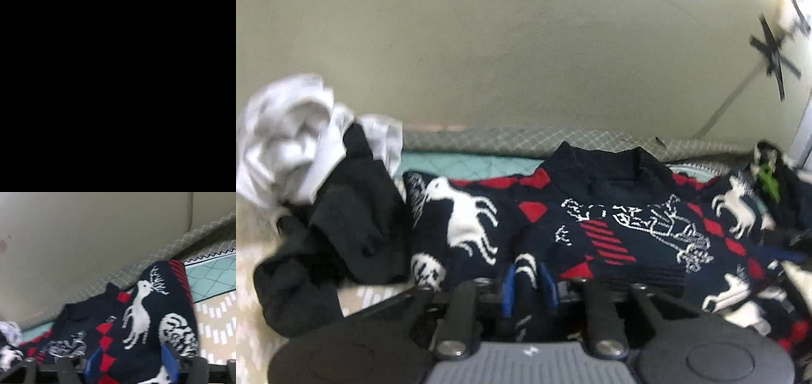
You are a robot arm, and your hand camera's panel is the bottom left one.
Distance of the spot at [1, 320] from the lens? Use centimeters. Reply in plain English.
The spot at [1, 320] sits 55.7 centimeters from the camera.
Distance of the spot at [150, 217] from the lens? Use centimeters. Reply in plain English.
The spot at [150, 217] sits 31.6 centimeters from the camera.
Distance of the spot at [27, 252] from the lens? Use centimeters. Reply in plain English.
The spot at [27, 252] sits 40.3 centimeters from the camera.
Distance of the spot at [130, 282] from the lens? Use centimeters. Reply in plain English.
The spot at [130, 282] sits 32.2 centimeters from the camera.
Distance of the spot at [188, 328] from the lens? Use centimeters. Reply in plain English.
The spot at [188, 328] sits 15.8 centimeters from the camera.
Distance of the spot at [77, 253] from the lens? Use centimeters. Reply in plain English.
The spot at [77, 253] sits 38.2 centimeters from the camera.
